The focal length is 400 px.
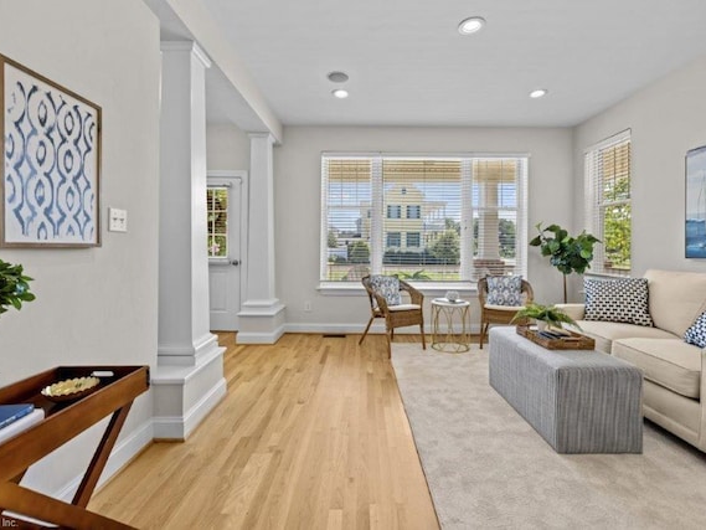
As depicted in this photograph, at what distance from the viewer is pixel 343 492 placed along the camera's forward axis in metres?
1.87

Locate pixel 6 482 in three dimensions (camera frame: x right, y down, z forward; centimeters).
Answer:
(-78, 49, 93)

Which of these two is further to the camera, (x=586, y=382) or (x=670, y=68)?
(x=670, y=68)

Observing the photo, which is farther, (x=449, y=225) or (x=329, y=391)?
(x=449, y=225)

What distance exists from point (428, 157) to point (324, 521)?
14.7 feet

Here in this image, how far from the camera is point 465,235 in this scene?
5.29 metres

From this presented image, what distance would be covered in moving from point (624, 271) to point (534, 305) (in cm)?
232

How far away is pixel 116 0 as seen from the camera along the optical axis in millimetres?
1956

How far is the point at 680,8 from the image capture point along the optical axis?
8.40 feet

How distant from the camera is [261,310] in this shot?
4.77m

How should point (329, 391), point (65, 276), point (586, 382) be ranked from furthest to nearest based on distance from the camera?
point (329, 391)
point (586, 382)
point (65, 276)

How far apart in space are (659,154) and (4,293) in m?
4.74

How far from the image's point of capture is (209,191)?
213 inches

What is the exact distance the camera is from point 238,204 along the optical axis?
17.5 feet

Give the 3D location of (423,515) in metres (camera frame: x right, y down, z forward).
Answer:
(0.31, 1.07, 1.69)

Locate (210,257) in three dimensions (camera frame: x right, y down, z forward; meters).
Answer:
(-1.91, -0.10, 5.42)

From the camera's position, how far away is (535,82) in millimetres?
3781

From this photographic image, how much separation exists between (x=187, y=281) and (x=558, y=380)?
7.52ft

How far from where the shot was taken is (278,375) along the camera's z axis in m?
3.59

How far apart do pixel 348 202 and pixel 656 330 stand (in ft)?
12.0

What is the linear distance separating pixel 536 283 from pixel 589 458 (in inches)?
135

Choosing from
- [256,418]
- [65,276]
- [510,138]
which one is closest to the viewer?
[65,276]

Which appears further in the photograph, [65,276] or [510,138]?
[510,138]
